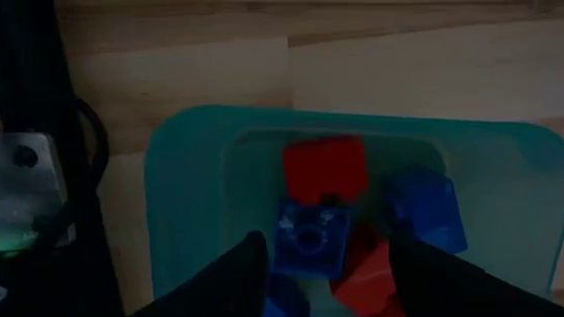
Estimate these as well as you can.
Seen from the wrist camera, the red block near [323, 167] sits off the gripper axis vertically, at 1.8 centimetres up.
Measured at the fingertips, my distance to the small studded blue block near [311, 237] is 3.3 centimetres.
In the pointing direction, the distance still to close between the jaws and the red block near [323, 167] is 2.9 centimetres.
